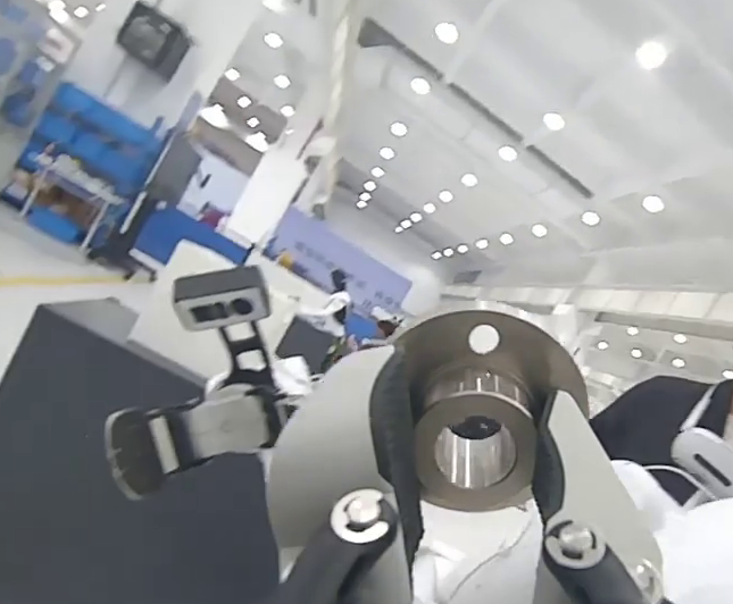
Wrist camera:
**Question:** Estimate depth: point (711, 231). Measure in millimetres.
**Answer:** ~5837 millimetres

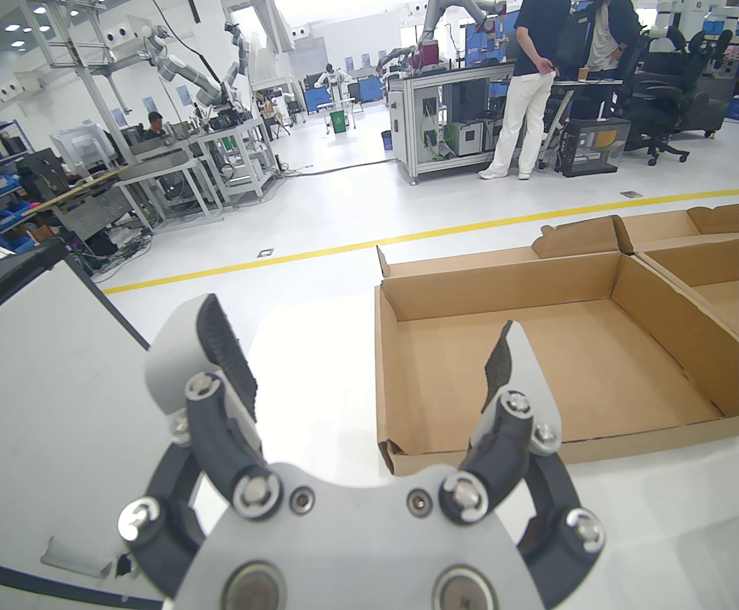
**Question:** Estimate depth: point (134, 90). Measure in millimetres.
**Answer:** ~3777 millimetres

